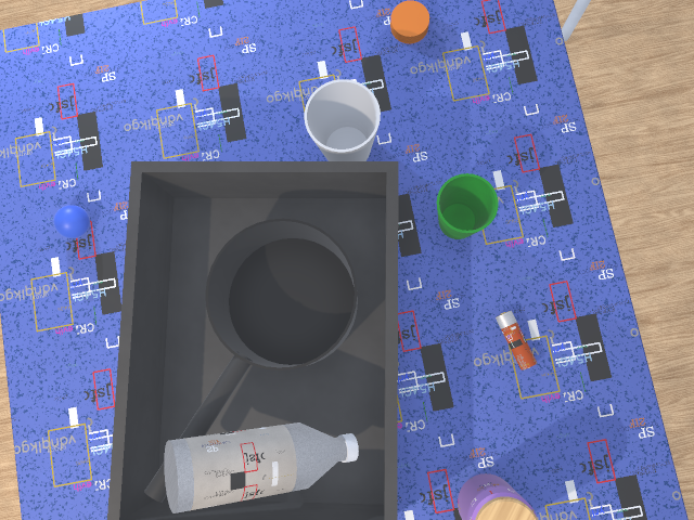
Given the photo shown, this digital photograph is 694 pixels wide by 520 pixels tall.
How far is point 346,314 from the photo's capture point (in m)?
0.816

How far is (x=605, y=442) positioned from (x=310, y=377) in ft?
1.185

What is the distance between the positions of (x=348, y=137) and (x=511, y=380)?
0.369m

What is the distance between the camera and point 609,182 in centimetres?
164.0

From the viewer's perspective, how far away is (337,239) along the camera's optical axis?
2.739 ft

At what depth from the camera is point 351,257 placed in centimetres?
83.1

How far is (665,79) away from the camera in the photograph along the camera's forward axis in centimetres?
167.3

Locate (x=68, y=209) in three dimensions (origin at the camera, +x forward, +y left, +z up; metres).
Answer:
(0.821, 0.347, 0.063)

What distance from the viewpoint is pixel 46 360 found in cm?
83.3

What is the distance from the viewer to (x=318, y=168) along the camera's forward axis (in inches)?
28.71

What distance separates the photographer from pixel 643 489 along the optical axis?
0.774m

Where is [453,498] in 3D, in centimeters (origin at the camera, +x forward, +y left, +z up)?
(78.3, -12.7, -28.4)

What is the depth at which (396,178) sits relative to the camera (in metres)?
0.723

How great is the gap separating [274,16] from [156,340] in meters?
0.456

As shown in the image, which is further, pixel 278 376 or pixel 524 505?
pixel 278 376

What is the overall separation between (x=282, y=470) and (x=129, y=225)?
1.028 feet

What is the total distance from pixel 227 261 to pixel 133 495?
0.913ft

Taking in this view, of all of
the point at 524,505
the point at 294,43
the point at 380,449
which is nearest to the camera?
the point at 524,505

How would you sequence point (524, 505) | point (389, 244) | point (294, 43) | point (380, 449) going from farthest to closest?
1. point (294, 43)
2. point (380, 449)
3. point (389, 244)
4. point (524, 505)

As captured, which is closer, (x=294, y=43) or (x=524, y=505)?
(x=524, y=505)

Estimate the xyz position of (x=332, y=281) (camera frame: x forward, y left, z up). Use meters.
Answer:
(0.823, 0.018, -0.026)

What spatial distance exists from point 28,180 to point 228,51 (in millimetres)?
315
